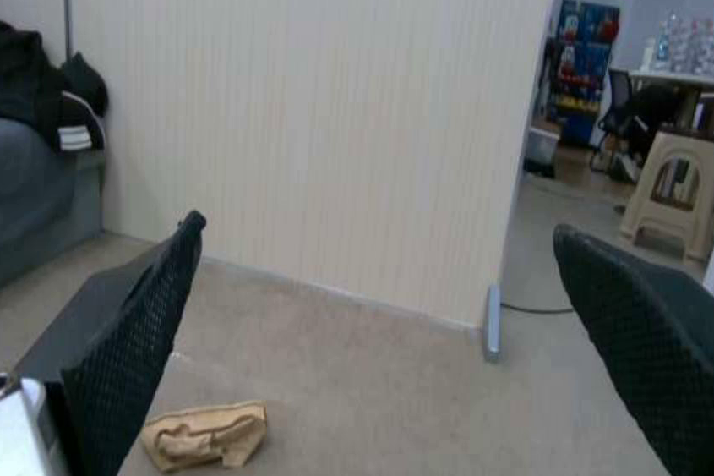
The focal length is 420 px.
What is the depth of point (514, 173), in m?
1.074
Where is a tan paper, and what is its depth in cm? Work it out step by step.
Position in the image: (204, 435)
Opposite edges: (142, 446), (267, 431)
Span in the image = sqrt((267 - 142)**2 + (446 - 431)**2) = 126 px
Physical span ~ 18.9 cm
Distance = focal length * physical span / span in the image = 420 * 18.9 / 126 = 63.0 cm
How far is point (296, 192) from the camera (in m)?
1.173
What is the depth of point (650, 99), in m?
3.912
